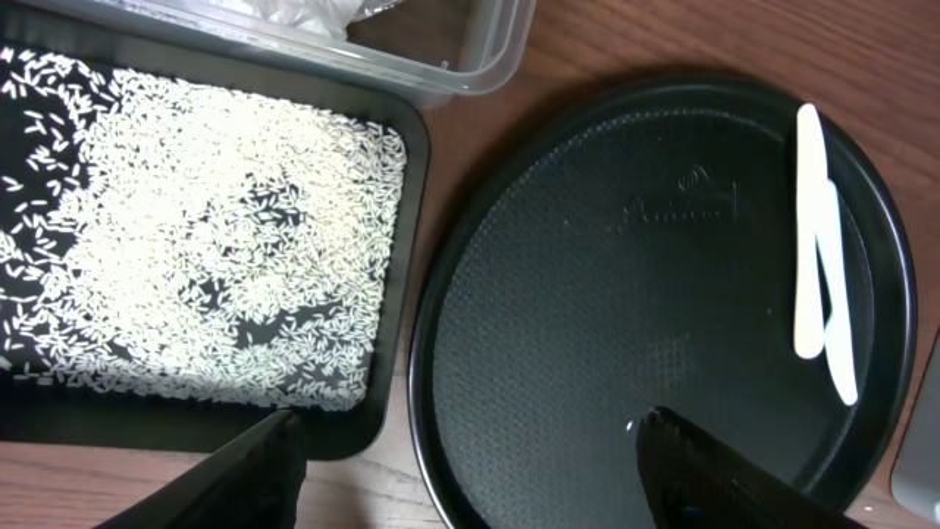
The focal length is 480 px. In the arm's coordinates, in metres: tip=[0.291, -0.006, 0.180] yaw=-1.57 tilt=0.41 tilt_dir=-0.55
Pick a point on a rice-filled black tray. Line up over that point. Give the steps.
Rice-filled black tray: at (53, 412)
Going straight down, the gripper lands at: (402, 288)
Gap right in the image ~ -0.175 m
Gap up in the image ~ -0.058 m
Image right, in the arm's axes = (cos(yaw), sin(yaw)) = (cos(-1.57), sin(-1.57)) = (0.001, -1.000)
Image up, in the arm's axes = (-sin(yaw), cos(yaw)) = (1.000, 0.001)
Move = gap right * image right + gap up * image up = -0.175 * (0.001, -1.000) + (-0.058) * (1.000, 0.001) = (-0.058, 0.175) m
Goal = tip + move = (0.291, -0.006) + (-0.058, 0.175) = (0.233, 0.169) m
Distance to move = sqrt((-0.058)**2 + 0.175**2) = 0.184 m
Lined up to begin with (within 0.02 m)? 0.184 >= 0.02, so no
